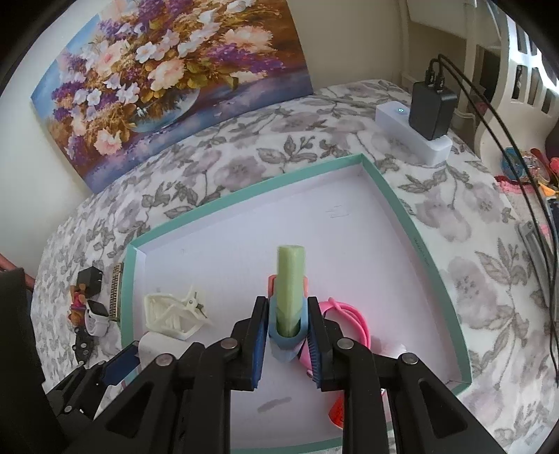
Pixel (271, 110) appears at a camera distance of 13.0 in.
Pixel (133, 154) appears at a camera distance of 14.1 in.
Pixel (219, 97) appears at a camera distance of 12.4 in.
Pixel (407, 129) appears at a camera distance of 8.1 in.
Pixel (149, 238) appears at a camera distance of 8.8 in.
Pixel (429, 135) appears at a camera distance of 7.2 in.
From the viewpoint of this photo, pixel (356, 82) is 13.3 in away.
